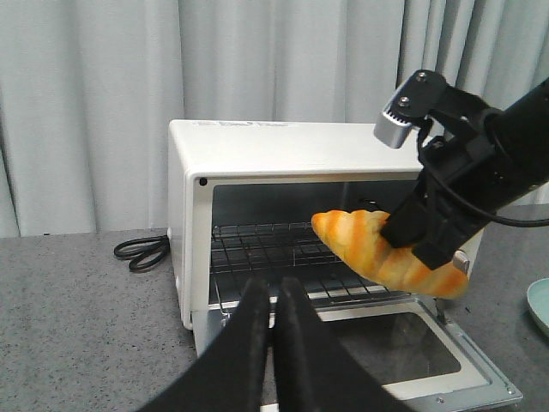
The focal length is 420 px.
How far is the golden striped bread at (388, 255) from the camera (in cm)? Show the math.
Actual size ~ 13.2 cm
Opposite edges: (330, 211), (443, 297)
Size in pixels = sqrt((443 - 330)**2 + (297 - 211)**2) = 142 px
Distance from the camera = focal length * actual size / size in pixels = 420 * 13.2 / 142 = 39.0 cm
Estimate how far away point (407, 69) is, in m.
0.748
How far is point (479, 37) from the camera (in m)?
0.760
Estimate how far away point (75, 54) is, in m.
0.581
